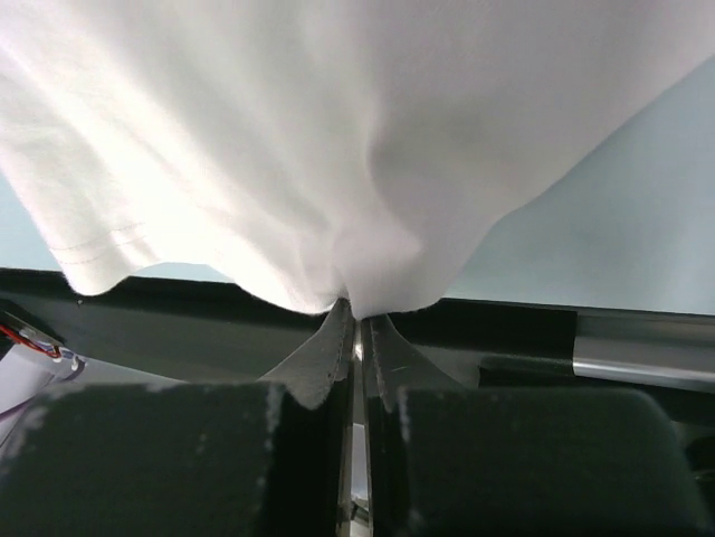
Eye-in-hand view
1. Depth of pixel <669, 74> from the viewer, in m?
0.104
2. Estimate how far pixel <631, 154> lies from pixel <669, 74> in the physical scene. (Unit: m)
0.020
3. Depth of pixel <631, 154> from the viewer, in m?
0.116
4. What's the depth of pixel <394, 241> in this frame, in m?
0.149
